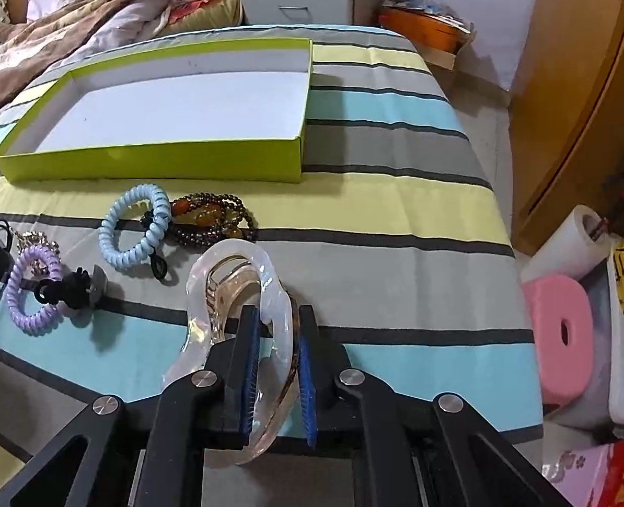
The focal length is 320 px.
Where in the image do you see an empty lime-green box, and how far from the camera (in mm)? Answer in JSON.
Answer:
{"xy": [151, 159], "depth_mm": 171}

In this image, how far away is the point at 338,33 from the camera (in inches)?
12.64

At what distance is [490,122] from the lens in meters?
1.05

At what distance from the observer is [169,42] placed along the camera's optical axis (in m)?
0.32

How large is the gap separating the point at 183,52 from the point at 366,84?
17.4 centimetres

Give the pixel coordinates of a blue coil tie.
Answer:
[135,227]

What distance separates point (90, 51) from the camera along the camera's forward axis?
48.1cm

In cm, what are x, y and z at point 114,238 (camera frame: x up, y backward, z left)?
(0.8, -16.6, 11.7)

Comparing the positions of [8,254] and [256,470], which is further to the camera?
[8,254]

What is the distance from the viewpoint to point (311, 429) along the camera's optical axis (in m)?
0.07

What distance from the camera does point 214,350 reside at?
8.7 cm

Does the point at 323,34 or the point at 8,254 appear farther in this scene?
the point at 323,34

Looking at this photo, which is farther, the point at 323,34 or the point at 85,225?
the point at 323,34

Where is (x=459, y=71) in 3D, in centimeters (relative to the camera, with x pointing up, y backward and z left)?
(76.4, -112.3, -66.4)

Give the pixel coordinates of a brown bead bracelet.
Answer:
[208,219]

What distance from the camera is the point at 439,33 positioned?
2.851ft

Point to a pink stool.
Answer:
(561, 334)

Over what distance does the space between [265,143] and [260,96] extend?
104mm

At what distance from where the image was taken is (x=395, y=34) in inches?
12.93

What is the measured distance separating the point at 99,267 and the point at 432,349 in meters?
0.17

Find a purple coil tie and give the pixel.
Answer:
(33, 287)

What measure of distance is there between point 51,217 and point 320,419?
224 millimetres
